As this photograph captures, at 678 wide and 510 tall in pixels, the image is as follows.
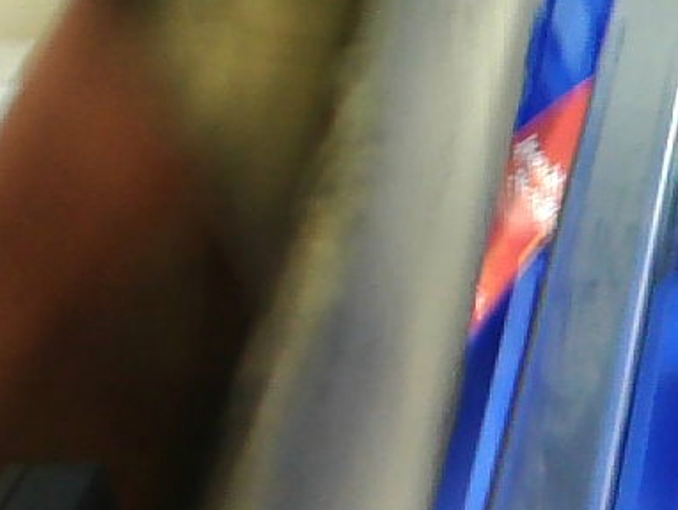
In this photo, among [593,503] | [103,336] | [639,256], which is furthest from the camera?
[639,256]

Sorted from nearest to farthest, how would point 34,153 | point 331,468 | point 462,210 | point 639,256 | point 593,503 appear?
point 331,468 < point 462,210 < point 34,153 < point 593,503 < point 639,256

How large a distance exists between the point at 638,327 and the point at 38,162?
0.688 ft

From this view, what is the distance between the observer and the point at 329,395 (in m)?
0.107

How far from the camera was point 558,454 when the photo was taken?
282mm

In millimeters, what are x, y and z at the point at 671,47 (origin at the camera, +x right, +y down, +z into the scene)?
(142, -88, 372)

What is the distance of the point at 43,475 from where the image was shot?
0.344ft

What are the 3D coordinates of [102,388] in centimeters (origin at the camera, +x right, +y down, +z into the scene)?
(-5.9, 3.3, 22.2)

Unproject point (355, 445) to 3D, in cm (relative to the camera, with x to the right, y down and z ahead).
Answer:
(0.2, 2.3, 10.7)

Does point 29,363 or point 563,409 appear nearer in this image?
point 29,363

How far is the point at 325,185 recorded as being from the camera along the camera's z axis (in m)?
0.124

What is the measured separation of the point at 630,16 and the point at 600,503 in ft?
0.737

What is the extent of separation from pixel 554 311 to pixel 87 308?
17.4 centimetres

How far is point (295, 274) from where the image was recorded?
0.395 feet

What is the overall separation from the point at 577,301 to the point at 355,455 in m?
0.224

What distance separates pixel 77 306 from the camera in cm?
20.2

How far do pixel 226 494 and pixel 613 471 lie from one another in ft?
0.682

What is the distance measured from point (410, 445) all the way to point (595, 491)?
0.185 metres

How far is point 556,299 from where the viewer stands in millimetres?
318

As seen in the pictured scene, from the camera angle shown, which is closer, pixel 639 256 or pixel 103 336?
pixel 103 336

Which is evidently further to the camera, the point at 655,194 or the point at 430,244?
the point at 655,194

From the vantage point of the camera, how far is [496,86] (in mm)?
143

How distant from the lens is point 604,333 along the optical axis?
30.4 cm
